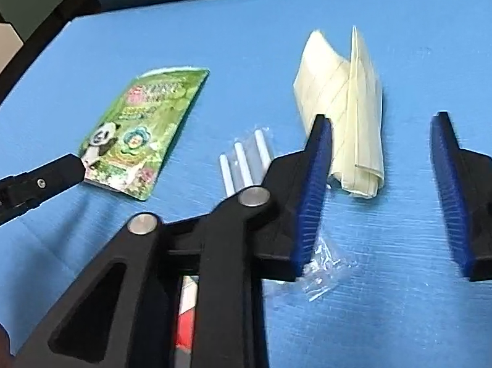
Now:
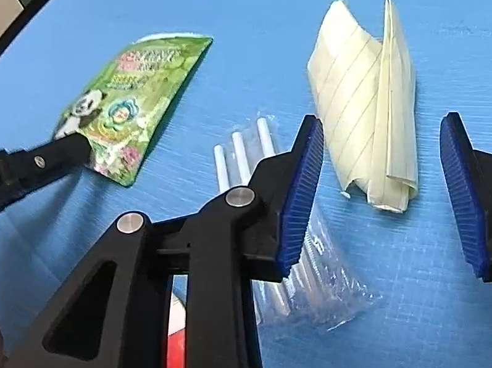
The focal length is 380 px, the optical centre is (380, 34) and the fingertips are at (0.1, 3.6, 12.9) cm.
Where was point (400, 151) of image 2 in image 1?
[367, 149]
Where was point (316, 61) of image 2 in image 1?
[300, 80]
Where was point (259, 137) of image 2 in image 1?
[257, 145]
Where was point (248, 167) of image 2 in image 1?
[250, 171]
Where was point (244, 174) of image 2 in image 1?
[247, 176]
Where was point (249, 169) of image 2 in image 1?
[251, 172]
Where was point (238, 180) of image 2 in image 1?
[242, 182]
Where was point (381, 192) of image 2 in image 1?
[352, 181]
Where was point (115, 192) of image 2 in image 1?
[131, 204]
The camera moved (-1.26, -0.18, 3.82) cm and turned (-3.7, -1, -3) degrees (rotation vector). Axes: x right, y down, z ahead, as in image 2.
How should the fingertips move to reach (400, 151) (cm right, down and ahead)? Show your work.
Match in image 1: (367, 149)
Lens distortion: too large to triangulate
Depth ≈ 13.1 cm
Right of the camera ≈ 0.7 cm
Down from the camera ≈ 4.2 cm
From the fingertips = (right, down, depth) - fingertips = (0.7, 4.2, 13.1) - (0.1, 3.6, 12.9) = (0.6, 0.6, 0.2) cm
Would the fingertips close on that exact spot? yes
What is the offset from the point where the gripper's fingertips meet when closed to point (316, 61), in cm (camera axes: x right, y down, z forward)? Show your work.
Match in image 1: (300, 80)
Lens distortion: too large to triangulate
Depth ≈ 17.2 cm
Right of the camera = (x - centre x) · depth / focal length = (316 - 380) · 17.2 / 380 = -2.9 cm
Down from the camera = (y - centre y) · depth / focal length = (61 - 34) · 17.2 / 380 = 1.2 cm
From the fingertips = (right, down, depth) - fingertips = (-2.9, 1.2, 17.2) - (0.1, 3.6, 12.9) = (-3.0, -2.4, 4.3) cm
Would the fingertips close on that exact spot? no
